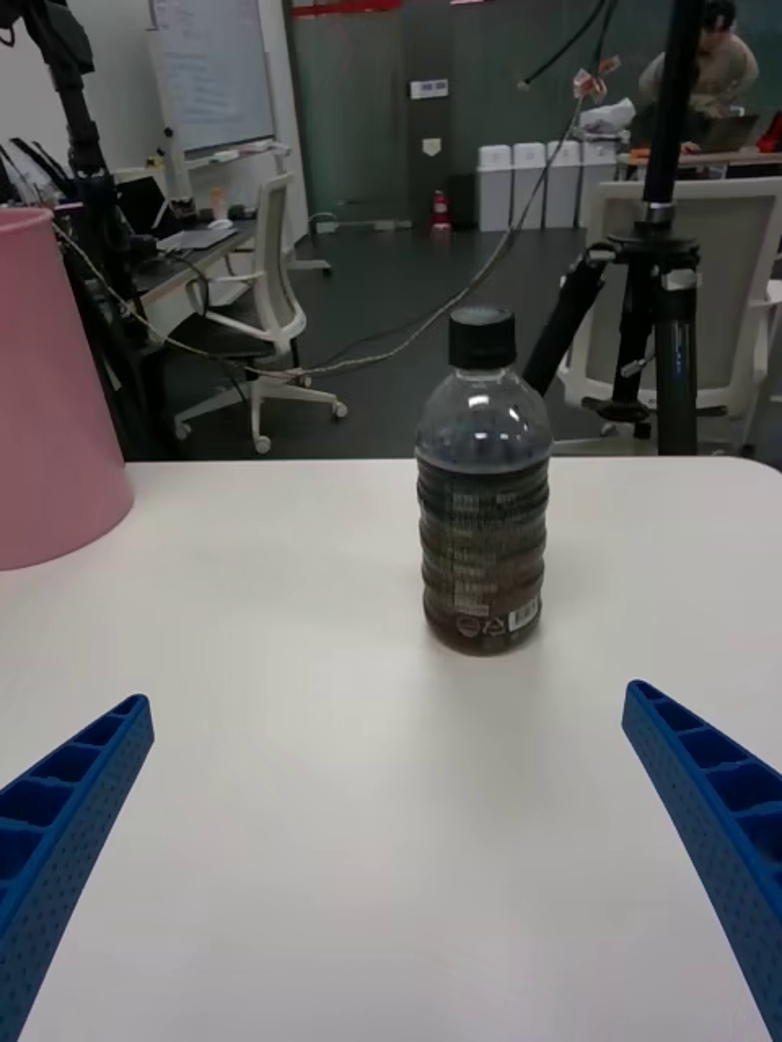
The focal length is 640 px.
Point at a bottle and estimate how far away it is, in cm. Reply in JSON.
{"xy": [481, 453], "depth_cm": 29.1}
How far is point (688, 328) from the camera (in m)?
0.676
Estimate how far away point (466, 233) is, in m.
6.034
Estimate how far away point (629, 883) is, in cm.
24.9
